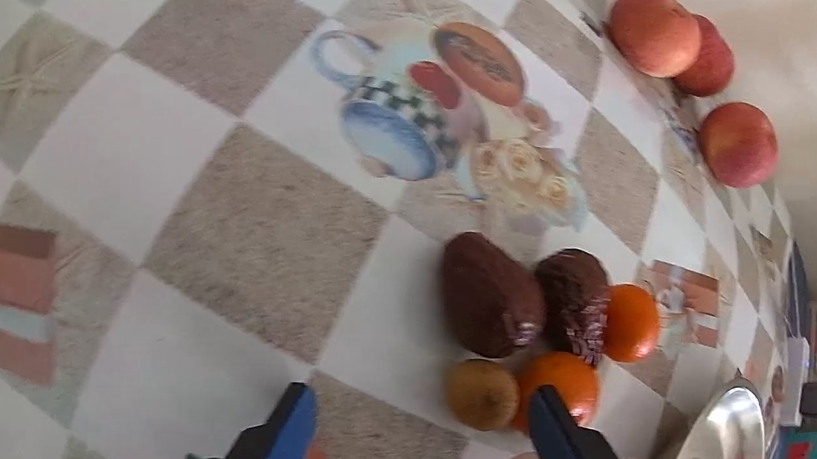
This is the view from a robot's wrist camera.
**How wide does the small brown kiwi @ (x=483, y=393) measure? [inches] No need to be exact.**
1 inch

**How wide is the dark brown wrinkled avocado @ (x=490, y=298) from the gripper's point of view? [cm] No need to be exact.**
4 centimetres

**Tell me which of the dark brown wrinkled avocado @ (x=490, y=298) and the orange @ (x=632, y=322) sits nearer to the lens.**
The dark brown wrinkled avocado

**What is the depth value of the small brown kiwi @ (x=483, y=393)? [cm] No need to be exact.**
12 centimetres

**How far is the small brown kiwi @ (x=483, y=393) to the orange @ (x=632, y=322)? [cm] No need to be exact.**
7 centimetres

